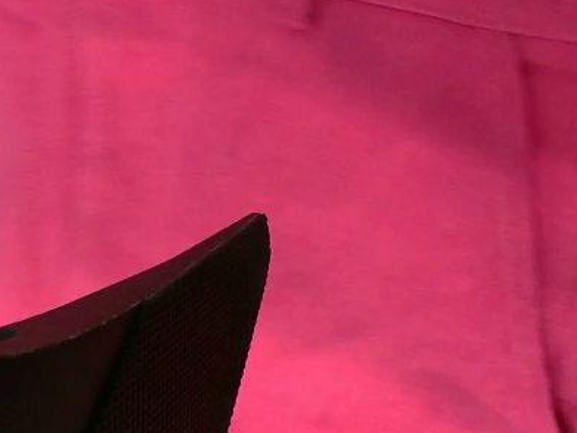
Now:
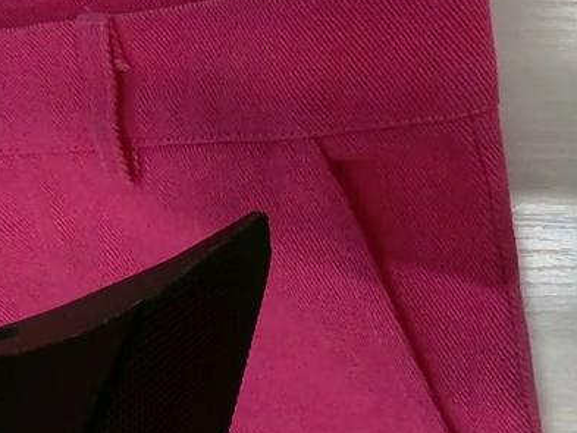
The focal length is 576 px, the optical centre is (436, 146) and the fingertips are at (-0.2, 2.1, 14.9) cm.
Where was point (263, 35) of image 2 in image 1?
out of view
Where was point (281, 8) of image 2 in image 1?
out of view
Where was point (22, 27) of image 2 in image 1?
out of view
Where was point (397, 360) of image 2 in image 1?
[514, 256]
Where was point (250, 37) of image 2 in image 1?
out of view
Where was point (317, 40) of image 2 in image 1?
out of view
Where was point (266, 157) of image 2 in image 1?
[455, 39]
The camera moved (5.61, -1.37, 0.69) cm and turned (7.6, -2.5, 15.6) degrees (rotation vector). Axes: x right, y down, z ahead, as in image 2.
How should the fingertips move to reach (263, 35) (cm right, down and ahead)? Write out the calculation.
Match in image 1: out of view, so can't triangulate
Estimated depth ≈ 16.5 cm
Right of the camera = (x - centre x) × depth / focal length = (263 - 436) × 16.5 / 576 = -5.0 cm
Down from the camera = (y - centre y) × depth / focal length = (35 - 146) × 16.5 / 576 = -3.2 cm
Offset = (right, down, depth) - fingertips = (-5.0, -3.2, 16.5) - (-0.2, 2.1, 14.9) = (-4.8, -5.3, 1.6) cm
Would closing now pinch that exact spot? no
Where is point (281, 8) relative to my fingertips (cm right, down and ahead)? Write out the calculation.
Match in image 1: out of view, so can't triangulate
Estimated depth ≈ 16.3 cm
Right of the camera = (x - centre x) × depth / focal length = (281 - 436) × 16.3 / 576 = -4.4 cm
Down from the camera = (y - centre y) × depth / focal length = (8 - 146) × 16.3 / 576 = -3.9 cm
Offset = (right, down, depth) - fingertips = (-4.4, -3.9, 16.3) - (-0.2, 2.1, 14.9) = (-4.2, -6.0, 1.4) cm
Would closing now pinch that exact spot? no
